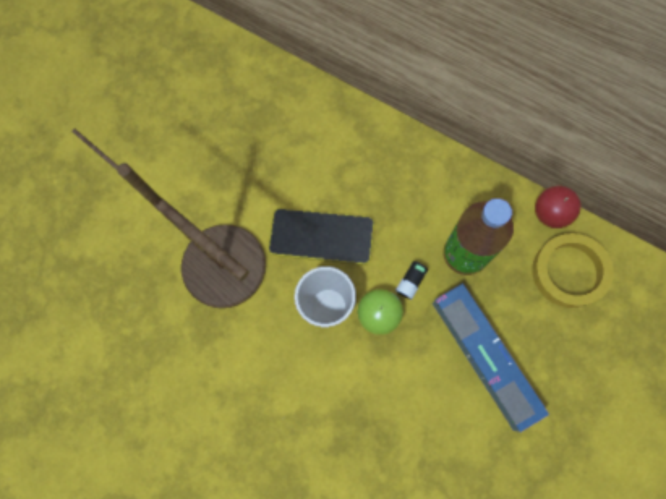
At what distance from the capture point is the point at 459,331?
2.495 ft

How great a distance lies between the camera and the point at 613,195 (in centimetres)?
166.9

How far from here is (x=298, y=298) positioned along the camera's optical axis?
738 mm

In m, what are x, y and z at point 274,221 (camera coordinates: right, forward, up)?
(-0.089, 0.844, 0.043)

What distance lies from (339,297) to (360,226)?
112 mm

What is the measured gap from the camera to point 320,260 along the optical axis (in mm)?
827

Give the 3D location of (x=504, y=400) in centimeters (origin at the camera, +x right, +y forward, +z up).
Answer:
(22.4, 73.5, -19.8)

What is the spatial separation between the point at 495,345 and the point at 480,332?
25 mm

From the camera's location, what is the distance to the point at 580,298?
0.780m

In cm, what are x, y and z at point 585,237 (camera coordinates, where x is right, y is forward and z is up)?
(35.6, 80.1, 1.7)

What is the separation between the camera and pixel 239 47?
933 millimetres

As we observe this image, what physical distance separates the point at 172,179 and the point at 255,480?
46.9 cm

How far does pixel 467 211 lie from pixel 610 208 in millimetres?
1157

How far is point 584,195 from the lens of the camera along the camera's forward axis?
167.2 cm

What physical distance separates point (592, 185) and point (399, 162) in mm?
1048

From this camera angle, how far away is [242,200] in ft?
2.834

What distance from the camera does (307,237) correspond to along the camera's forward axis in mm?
835
